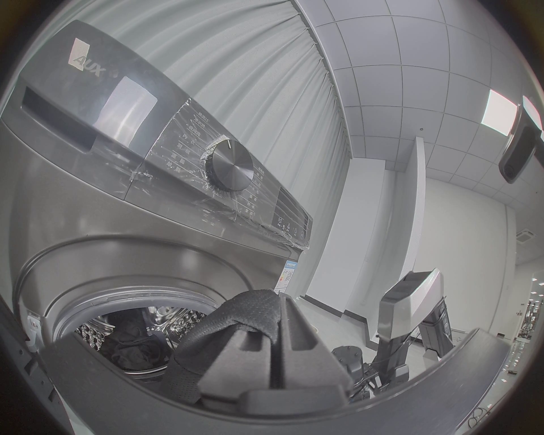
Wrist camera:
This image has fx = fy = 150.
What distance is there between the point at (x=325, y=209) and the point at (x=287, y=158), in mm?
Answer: roughly 1208 mm
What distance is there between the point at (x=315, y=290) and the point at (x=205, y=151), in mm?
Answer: roughly 2660 mm
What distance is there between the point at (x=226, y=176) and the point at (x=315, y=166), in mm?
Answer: roughly 1558 mm
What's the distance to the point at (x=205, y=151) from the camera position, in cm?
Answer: Close to 14.0 cm.
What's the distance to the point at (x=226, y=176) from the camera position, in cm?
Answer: 14.9 cm.
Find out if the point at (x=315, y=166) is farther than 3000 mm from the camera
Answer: no
